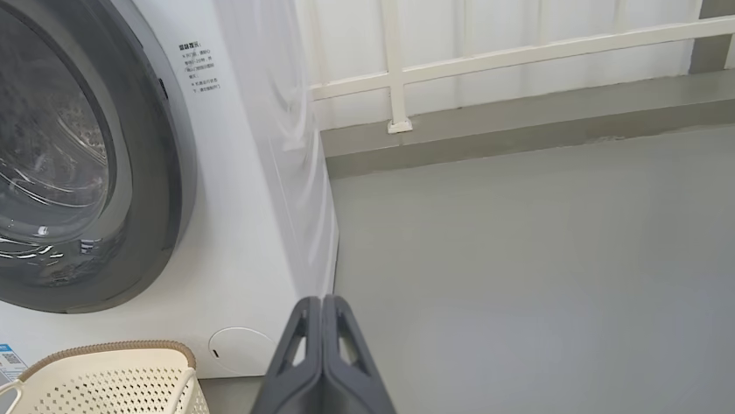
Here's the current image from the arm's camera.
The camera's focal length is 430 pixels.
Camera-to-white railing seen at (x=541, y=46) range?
118.0 cm
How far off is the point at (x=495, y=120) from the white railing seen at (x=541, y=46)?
20.4 cm
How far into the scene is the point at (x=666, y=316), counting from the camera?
64.4 cm
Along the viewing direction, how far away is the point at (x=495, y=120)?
123.9 cm
